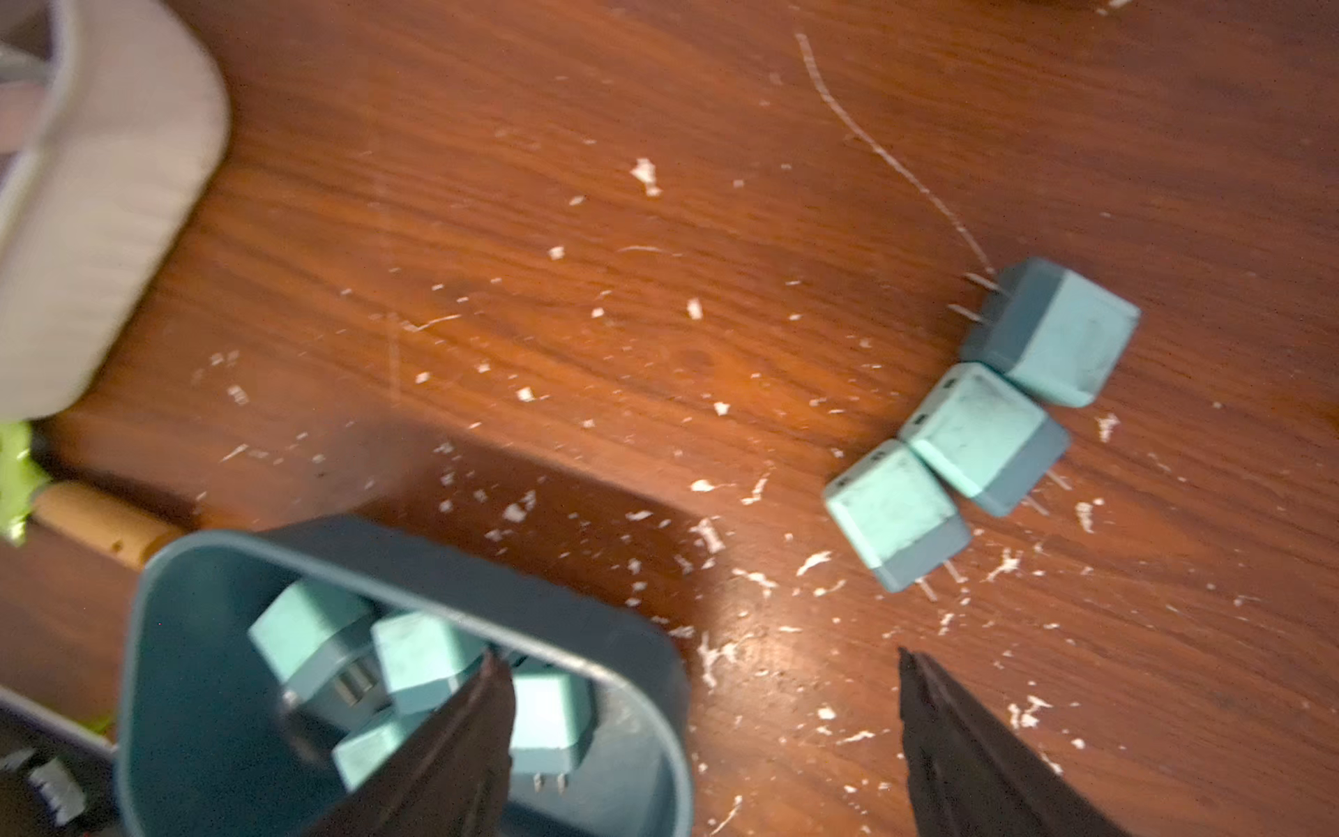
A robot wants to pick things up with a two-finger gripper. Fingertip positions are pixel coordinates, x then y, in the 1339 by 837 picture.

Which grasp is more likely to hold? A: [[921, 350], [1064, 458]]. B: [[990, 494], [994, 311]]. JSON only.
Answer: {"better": "A", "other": "too_narrow"}

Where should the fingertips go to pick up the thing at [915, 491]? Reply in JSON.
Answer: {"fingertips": [[893, 370], [1032, 513]]}

